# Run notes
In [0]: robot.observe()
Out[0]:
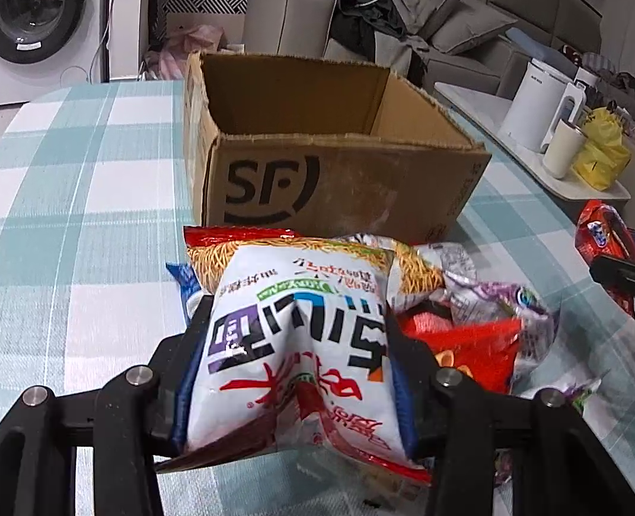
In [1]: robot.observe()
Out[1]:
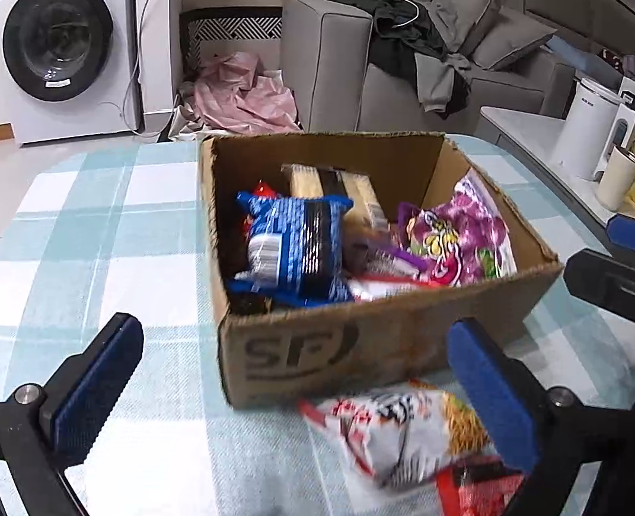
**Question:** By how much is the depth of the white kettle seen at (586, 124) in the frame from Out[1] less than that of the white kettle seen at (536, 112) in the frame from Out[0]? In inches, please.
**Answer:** 4.5 inches

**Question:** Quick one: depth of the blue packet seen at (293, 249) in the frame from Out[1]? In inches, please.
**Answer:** around 6.9 inches

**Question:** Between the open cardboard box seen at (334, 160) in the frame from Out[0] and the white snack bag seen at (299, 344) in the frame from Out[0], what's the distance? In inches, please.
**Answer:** around 5.4 inches

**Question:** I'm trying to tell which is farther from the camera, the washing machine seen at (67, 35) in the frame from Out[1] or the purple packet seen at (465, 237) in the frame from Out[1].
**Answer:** the washing machine

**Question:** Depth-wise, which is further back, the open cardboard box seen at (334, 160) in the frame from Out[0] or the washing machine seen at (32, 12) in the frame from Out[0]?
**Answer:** the washing machine

